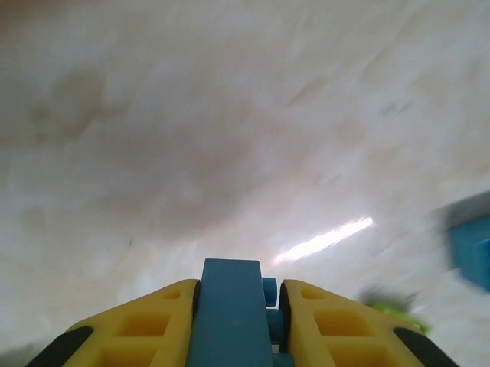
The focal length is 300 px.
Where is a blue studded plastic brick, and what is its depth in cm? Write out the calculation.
Pixel: (230, 306)
Opposite edges: (196, 312), (266, 312)
Span in pixels = 266 − 196 = 70 px
Physical span ≈ 1.7 cm
Depth = focal length × physical span ÷ span in pixels = 300 × 1.7 ÷ 70 = 7.3 cm
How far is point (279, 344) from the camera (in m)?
0.078
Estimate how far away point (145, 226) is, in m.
0.154
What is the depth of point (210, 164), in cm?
15.3
